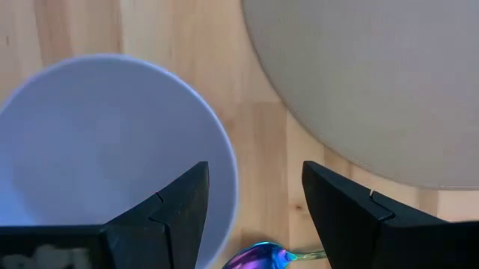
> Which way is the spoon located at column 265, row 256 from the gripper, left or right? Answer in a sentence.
The lateral correction needed for the spoon located at column 265, row 256 is to the right.
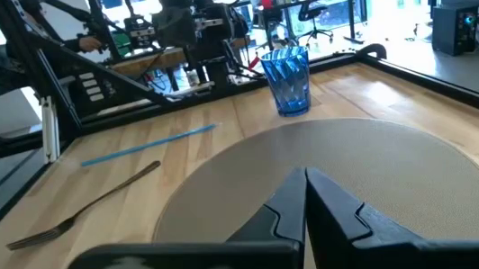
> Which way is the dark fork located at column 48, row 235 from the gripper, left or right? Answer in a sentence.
The lateral correction needed for the dark fork located at column 48, row 235 is to the left.
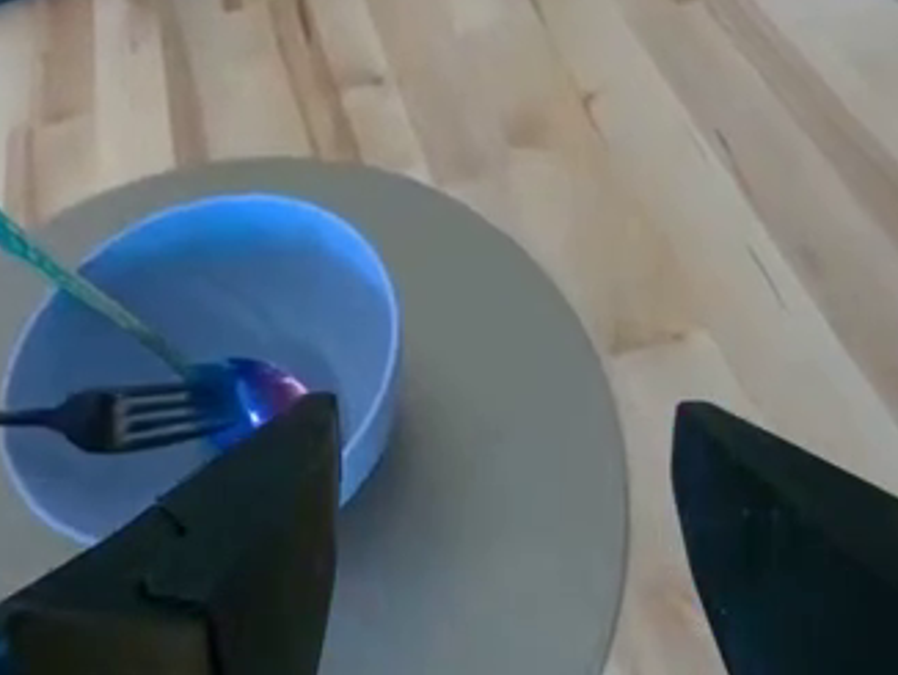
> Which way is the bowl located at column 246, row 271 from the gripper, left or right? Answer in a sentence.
The lateral correction needed for the bowl located at column 246, row 271 is to the left.
